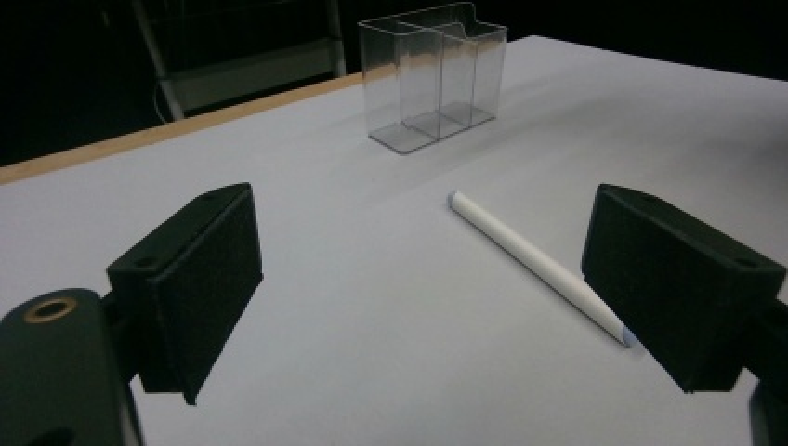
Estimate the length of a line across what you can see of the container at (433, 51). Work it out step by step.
Real span: about 13.3 cm
Edge pixels: (365, 90), (502, 64)
Span in the image = sqrt((502 - 365)^2 + (90 - 64)^2) = 139 px
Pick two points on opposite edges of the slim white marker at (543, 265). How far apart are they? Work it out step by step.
Real span: about 14.1 cm
Edge pixels: (453, 193), (634, 338)
Span in the image = sqrt((634 - 453)^2 + (338 - 193)^2) = 232 px
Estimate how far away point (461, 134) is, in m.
0.39
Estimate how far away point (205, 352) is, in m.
0.08
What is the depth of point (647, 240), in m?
0.08
